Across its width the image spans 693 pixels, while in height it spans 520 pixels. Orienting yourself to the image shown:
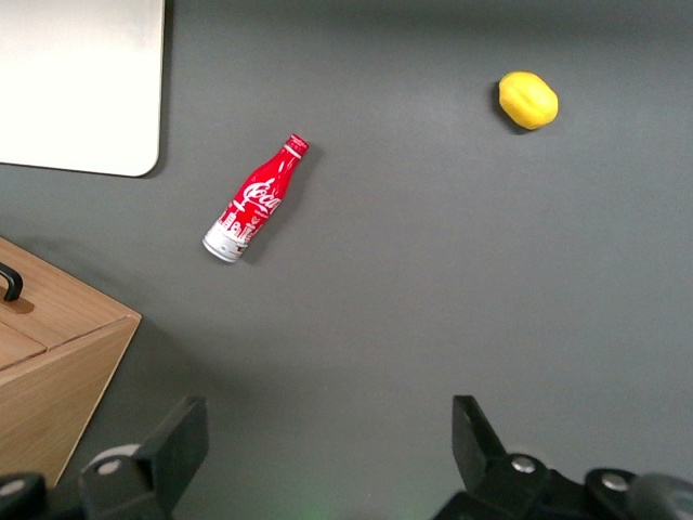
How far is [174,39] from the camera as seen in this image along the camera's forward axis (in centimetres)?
55.5

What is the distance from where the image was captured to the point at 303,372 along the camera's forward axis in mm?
600

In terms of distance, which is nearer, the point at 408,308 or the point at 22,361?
the point at 22,361

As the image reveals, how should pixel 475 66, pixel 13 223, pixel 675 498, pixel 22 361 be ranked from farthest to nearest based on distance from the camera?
1. pixel 13 223
2. pixel 475 66
3. pixel 22 361
4. pixel 675 498

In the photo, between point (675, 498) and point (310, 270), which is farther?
point (310, 270)

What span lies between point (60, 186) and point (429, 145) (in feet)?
1.678

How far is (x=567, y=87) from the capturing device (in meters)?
0.539

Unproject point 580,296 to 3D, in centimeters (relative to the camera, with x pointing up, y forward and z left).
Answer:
(-4.9, 57.4, -31.8)

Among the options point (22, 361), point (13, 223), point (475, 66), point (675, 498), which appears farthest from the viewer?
point (13, 223)

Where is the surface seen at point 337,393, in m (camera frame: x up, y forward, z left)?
(-0.193, 0.603, 0.020)

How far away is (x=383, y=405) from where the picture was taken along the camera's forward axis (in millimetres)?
603

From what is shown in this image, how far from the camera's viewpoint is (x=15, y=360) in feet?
1.260

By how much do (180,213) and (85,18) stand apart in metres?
0.289

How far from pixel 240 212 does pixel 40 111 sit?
33.3cm

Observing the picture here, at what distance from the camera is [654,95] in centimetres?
53.7

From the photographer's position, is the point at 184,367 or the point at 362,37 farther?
the point at 184,367

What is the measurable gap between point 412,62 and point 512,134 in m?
0.163

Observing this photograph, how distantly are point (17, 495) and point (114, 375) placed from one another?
23.46 inches

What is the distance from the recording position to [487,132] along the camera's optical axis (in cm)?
54.8

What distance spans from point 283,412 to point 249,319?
14.7 centimetres

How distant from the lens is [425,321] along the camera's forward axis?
58.5cm

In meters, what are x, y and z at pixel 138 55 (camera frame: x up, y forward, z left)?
(0.278, 0.561, 0.290)

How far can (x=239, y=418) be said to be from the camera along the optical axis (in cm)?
61.1
